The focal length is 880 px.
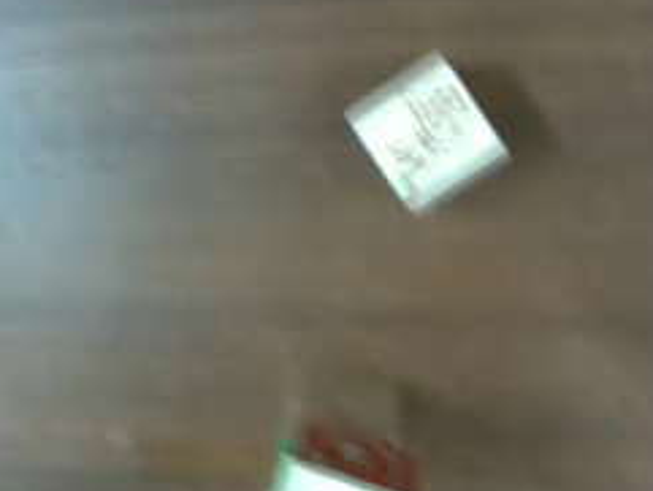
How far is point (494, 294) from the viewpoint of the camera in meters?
0.281

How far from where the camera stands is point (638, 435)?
283mm

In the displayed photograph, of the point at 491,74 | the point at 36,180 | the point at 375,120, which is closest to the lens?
the point at 375,120

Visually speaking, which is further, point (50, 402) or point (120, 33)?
point (50, 402)

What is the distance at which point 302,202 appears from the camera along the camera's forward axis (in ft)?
0.927

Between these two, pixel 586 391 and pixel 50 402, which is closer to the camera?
pixel 586 391

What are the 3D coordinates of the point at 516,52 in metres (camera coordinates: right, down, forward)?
(0.055, -0.057, 0.269)

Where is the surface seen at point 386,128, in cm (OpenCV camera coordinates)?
(1.6, -3.2, 24.6)

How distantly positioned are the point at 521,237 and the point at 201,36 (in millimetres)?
117

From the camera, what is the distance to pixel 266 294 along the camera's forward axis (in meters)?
0.288

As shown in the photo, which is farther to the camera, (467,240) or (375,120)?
(467,240)

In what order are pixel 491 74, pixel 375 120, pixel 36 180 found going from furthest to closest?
pixel 36 180, pixel 491 74, pixel 375 120

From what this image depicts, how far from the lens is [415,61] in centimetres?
27.2

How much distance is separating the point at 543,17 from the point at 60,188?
0.162m

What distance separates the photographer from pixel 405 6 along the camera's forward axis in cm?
27.0

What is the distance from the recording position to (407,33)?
0.890 ft

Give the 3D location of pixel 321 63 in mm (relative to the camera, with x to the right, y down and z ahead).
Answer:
(-2, -57, 275)

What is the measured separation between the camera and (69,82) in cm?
28.5

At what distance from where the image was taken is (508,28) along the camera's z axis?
26.8 cm

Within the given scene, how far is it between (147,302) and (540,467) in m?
0.136

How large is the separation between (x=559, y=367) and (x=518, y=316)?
0.066 feet

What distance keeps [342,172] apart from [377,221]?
0.019 meters

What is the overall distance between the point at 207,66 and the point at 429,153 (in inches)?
3.17
